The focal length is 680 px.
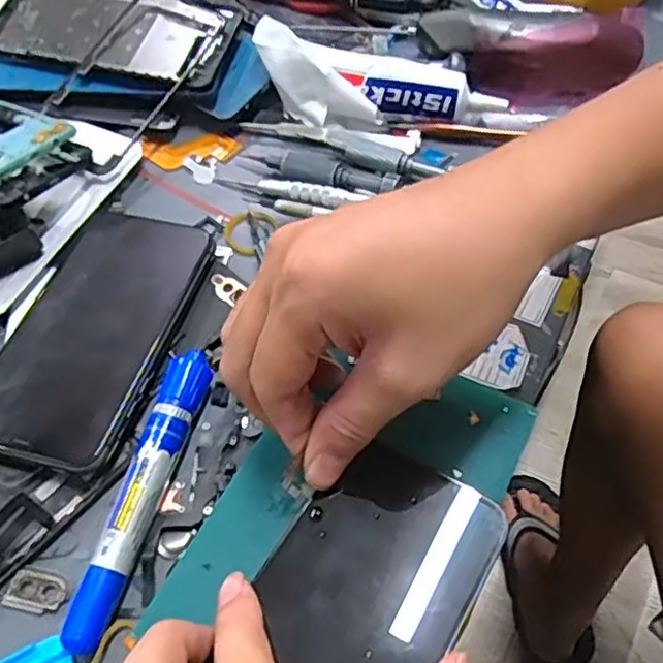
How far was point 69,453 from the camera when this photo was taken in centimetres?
30.4

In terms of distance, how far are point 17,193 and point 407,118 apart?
0.230 m

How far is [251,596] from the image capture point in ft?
0.813

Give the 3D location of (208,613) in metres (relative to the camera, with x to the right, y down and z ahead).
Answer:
(-0.047, 0.108, 0.260)

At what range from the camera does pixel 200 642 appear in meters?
0.239

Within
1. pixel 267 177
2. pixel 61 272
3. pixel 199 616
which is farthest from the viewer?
pixel 267 177

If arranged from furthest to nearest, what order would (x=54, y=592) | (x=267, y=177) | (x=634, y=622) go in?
(x=634, y=622)
(x=267, y=177)
(x=54, y=592)

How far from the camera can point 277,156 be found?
417 millimetres

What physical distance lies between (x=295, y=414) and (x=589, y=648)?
80.3cm

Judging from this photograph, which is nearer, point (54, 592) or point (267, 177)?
point (54, 592)

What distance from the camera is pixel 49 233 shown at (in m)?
0.386

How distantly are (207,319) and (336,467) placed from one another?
12.1 centimetres

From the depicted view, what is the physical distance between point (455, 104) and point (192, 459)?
26.7 centimetres

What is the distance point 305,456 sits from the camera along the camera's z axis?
0.275 m

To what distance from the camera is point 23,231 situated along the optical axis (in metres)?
0.370

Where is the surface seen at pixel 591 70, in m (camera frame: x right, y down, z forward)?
(0.169, -0.169, 0.440)

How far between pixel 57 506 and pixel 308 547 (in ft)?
0.391

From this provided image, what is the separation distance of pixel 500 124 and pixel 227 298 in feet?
0.711

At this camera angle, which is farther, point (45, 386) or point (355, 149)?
point (355, 149)

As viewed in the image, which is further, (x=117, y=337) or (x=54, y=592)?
(x=117, y=337)

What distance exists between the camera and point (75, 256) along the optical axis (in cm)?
37.4

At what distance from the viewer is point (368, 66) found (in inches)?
16.60

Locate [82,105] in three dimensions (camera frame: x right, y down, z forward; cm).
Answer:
(-15.4, -14.0, 43.6)
